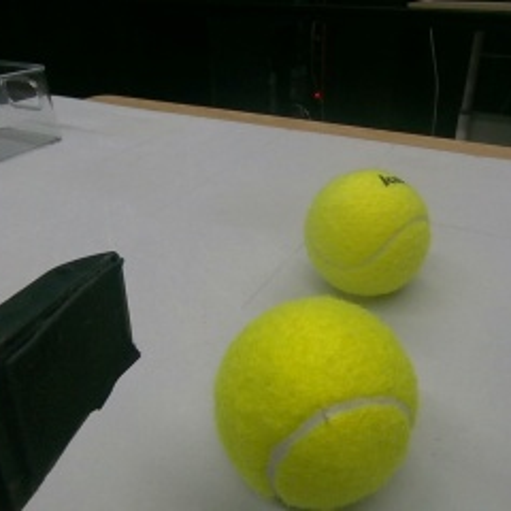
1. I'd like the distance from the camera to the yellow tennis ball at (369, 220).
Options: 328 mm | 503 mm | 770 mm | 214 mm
214 mm
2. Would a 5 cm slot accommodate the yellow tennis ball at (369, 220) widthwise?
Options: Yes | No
No
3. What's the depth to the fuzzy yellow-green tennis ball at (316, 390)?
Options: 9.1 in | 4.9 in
4.9 in
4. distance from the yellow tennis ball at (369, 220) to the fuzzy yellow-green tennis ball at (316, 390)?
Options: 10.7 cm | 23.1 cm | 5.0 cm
10.7 cm
